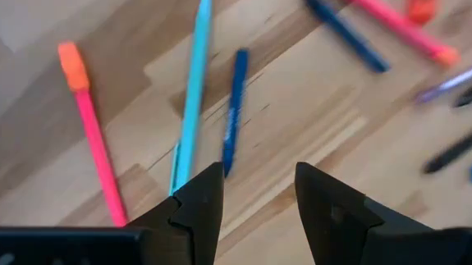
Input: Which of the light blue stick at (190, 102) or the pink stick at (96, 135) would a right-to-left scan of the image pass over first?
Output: The light blue stick
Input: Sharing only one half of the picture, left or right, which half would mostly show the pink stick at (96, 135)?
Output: Left
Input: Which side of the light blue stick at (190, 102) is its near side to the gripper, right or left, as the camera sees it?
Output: Right
